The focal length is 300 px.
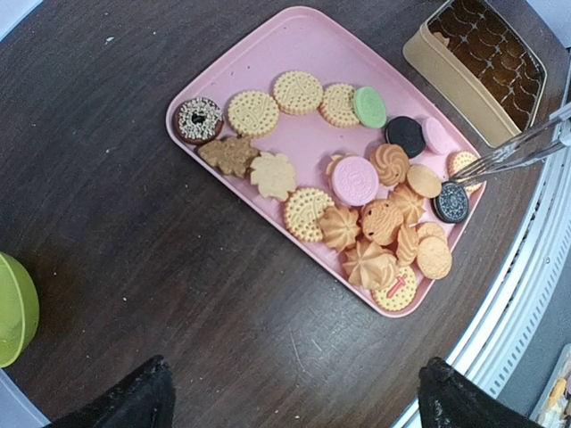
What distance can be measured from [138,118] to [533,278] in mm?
521

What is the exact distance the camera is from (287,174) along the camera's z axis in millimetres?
259

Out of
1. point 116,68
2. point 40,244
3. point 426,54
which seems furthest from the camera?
point 426,54

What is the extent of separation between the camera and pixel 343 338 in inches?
10.63

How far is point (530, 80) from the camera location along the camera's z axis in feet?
0.987

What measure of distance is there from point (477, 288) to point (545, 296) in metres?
0.155

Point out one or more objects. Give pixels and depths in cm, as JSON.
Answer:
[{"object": "pink tray", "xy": [293, 37], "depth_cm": 28.7}, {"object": "black cookie", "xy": [451, 203], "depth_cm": 28.8}, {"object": "tin", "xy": [482, 62], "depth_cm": 29.1}, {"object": "cookies", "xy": [358, 179], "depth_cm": 26.2}]

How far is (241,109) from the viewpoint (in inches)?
10.18

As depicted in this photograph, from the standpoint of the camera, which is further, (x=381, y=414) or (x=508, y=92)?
(x=508, y=92)

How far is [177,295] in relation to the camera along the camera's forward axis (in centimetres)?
24.7

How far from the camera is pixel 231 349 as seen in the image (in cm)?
25.1

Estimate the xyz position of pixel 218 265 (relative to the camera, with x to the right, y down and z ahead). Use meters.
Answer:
(-0.066, 0.036, 0.256)

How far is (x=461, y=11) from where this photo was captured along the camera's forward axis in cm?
28.9

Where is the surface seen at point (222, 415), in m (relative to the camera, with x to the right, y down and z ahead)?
(-0.067, 0.184, 0.242)

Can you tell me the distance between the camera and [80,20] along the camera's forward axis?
0.813ft

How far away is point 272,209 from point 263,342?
0.120 metres

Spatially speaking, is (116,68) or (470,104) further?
(470,104)

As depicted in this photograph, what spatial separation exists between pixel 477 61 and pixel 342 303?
334 mm
